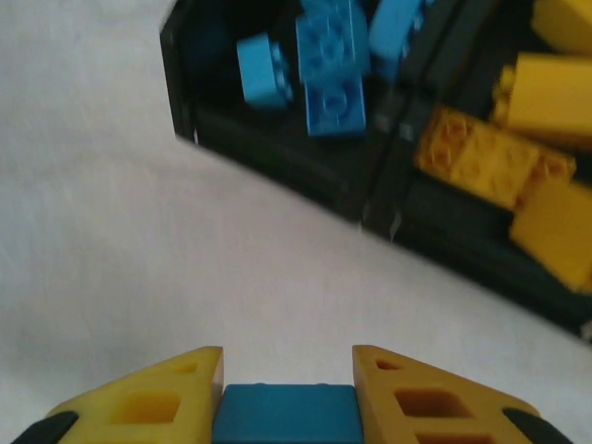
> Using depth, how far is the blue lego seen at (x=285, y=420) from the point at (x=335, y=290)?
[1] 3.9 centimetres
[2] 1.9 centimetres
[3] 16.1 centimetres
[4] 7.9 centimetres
3
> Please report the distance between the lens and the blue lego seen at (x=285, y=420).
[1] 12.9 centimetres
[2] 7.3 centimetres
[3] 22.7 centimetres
2
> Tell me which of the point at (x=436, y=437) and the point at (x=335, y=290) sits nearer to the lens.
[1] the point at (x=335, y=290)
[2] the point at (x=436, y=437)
2
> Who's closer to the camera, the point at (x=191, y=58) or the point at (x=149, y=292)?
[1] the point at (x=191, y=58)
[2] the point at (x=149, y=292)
1
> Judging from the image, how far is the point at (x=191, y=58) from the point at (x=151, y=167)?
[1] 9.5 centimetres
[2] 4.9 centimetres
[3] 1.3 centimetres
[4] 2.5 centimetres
1
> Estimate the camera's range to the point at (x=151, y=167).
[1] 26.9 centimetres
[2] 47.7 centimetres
1
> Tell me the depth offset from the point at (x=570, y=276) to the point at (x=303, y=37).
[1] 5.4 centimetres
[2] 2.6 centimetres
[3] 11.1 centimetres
1
